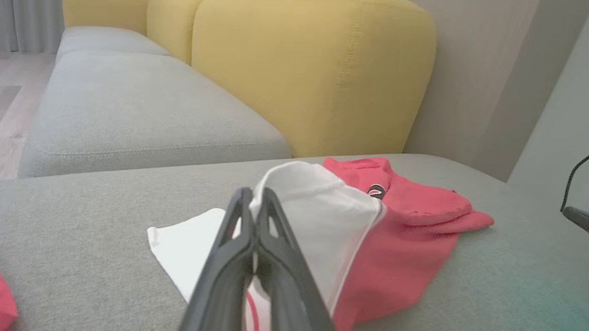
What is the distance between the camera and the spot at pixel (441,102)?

Depth: 84.3 centimetres.

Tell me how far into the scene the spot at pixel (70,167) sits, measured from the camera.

It's 49.6 centimetres away.

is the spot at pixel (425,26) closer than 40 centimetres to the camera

no

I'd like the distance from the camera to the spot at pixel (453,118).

The spot at pixel (453,118) sits about 82.1 centimetres away.

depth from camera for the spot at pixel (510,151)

88.3 centimetres or so.

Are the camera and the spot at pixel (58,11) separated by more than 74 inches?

yes

